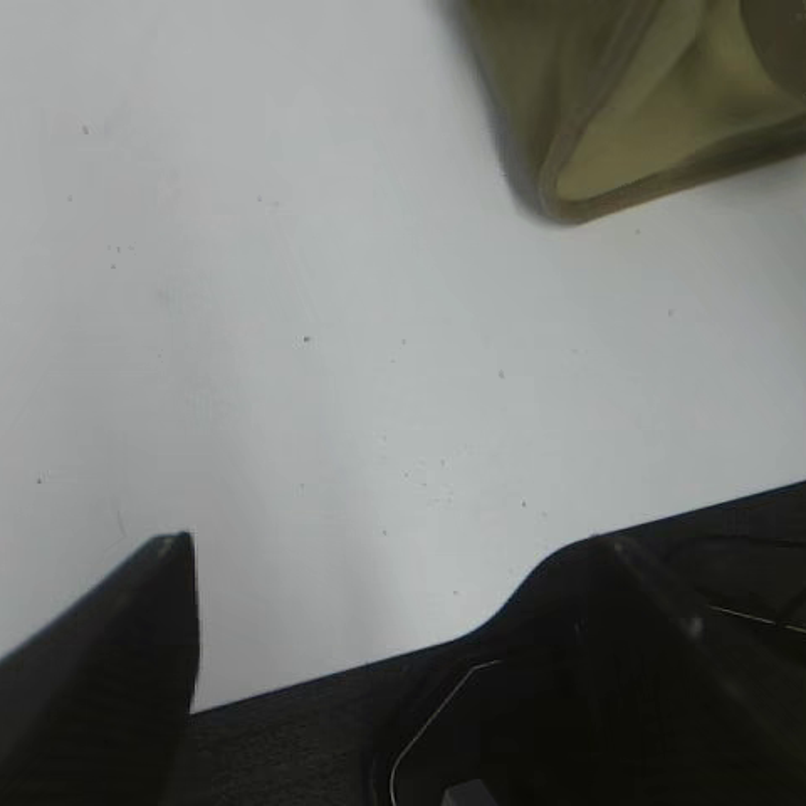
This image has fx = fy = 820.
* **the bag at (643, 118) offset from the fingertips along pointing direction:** 0.238 meters
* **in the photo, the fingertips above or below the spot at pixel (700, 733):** above
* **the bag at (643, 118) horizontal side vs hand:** right
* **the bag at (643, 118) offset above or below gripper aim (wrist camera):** up 0.050 meters
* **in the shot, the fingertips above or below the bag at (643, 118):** below
